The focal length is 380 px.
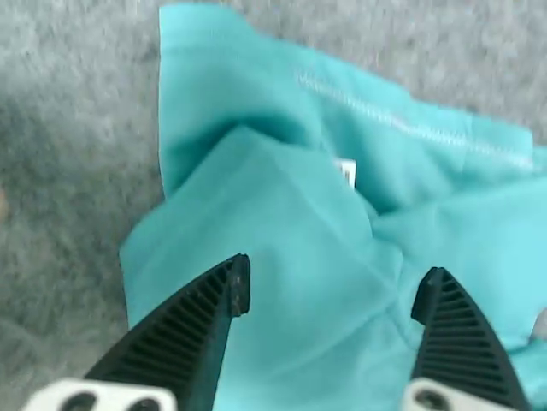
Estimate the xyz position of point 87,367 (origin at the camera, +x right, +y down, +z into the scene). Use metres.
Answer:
(-0.088, 0.074, 0.177)

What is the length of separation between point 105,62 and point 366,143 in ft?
0.392

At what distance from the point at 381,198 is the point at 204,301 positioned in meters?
0.113

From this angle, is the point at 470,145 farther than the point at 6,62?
Yes

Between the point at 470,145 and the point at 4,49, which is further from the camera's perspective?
the point at 470,145

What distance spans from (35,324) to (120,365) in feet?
0.387

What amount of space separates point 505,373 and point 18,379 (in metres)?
0.194

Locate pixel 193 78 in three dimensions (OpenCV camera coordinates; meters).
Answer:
(-0.037, -0.054, 0.165)

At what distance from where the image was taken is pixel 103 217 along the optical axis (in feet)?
0.558

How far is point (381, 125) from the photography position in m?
0.183

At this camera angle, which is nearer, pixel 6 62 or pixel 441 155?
pixel 6 62

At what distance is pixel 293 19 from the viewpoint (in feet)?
0.565

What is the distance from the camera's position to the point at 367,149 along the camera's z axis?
0.600 ft

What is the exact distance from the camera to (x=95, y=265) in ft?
0.564

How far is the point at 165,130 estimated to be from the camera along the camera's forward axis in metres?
0.167

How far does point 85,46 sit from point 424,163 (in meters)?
0.161

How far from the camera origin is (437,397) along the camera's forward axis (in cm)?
7.3

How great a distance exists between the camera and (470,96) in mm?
190

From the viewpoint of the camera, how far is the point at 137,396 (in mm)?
72

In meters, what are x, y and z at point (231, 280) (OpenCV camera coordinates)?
(-0.015, 0.023, 0.119)

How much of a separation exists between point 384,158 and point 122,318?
142 mm
